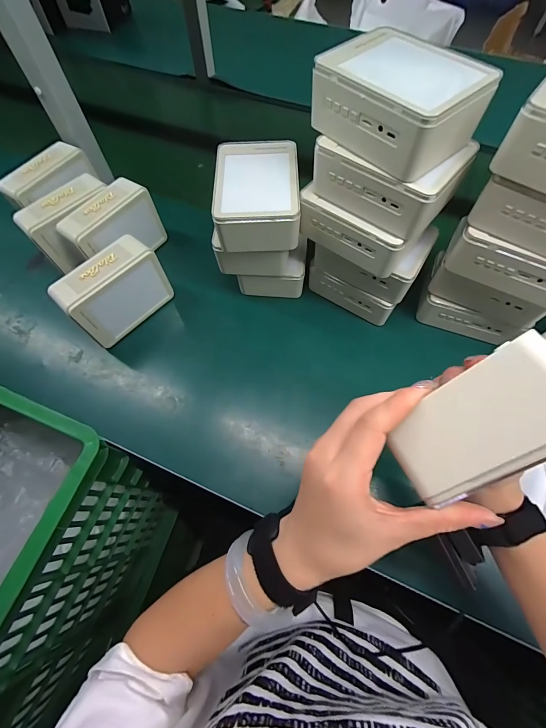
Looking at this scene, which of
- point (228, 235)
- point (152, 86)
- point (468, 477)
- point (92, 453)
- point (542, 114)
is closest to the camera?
point (468, 477)

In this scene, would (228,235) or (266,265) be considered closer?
(228,235)

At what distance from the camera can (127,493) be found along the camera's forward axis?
0.484m

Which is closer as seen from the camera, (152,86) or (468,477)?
(468,477)

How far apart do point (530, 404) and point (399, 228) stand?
241 mm

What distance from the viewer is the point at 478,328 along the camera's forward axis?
45.8 centimetres

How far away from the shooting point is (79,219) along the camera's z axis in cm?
44.6

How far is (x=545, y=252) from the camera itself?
32.6 cm

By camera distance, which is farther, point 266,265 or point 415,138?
point 266,265

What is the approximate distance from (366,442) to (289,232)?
0.297 meters

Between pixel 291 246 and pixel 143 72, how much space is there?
924 millimetres

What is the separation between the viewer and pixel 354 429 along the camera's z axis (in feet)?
0.634

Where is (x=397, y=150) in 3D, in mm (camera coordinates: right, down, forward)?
(112, -192, 286)

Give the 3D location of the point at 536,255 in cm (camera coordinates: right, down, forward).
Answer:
(27.5, -11.3, 33.3)

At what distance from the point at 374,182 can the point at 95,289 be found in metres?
0.352

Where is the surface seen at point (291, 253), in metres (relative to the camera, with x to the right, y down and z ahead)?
(0.029, -0.169, 0.486)

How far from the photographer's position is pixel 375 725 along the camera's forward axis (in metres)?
0.208

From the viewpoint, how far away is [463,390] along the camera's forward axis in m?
0.176

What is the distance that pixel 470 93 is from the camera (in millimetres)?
268

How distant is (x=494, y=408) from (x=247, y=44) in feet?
4.815

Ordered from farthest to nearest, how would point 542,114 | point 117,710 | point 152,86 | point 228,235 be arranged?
point 152,86 → point 228,235 → point 542,114 → point 117,710

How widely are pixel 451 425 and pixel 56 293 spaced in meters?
0.448

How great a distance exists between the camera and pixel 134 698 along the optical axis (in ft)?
0.727
